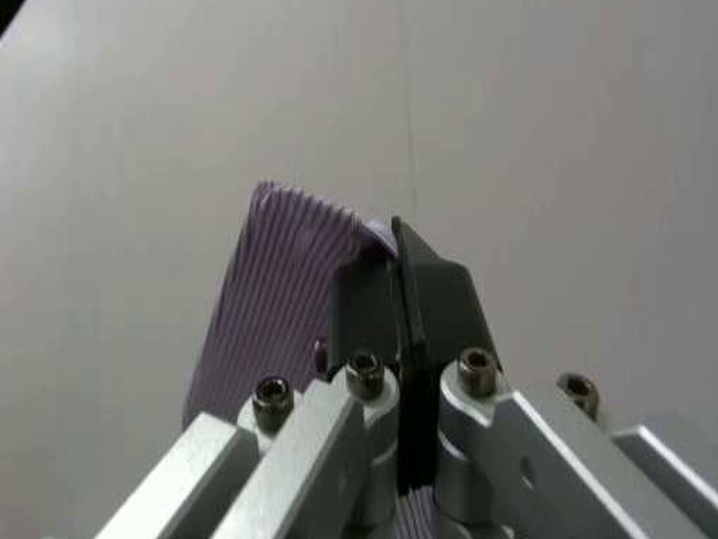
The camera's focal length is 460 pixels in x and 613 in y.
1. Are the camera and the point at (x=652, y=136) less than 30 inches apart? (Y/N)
Y
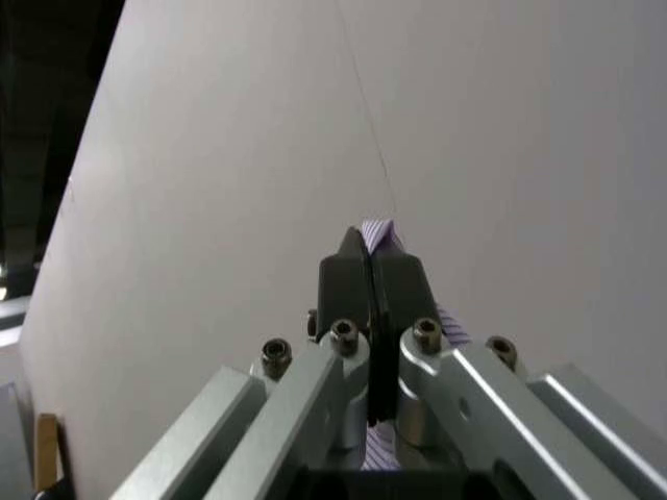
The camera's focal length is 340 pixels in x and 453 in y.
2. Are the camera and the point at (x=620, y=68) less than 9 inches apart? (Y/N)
N
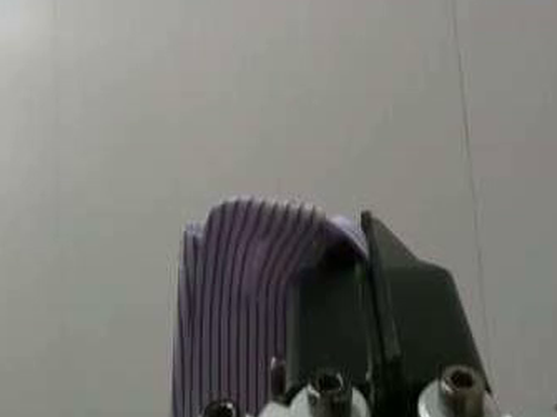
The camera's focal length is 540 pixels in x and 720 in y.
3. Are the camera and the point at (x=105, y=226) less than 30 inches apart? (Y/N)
N
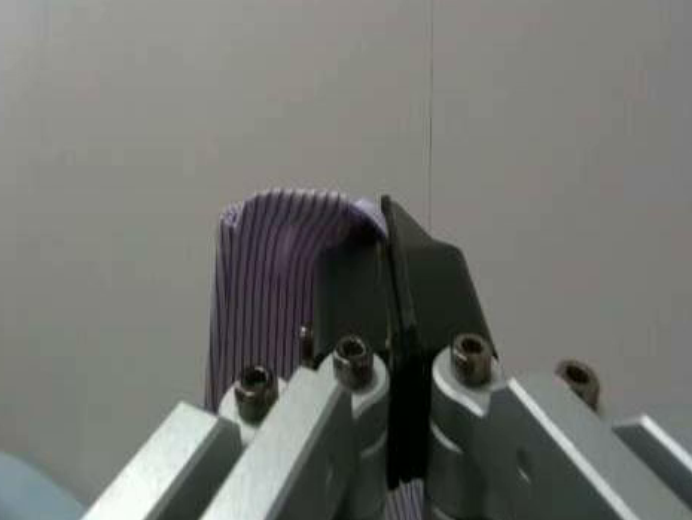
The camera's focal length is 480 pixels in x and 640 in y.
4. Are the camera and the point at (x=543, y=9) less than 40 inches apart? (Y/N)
Y
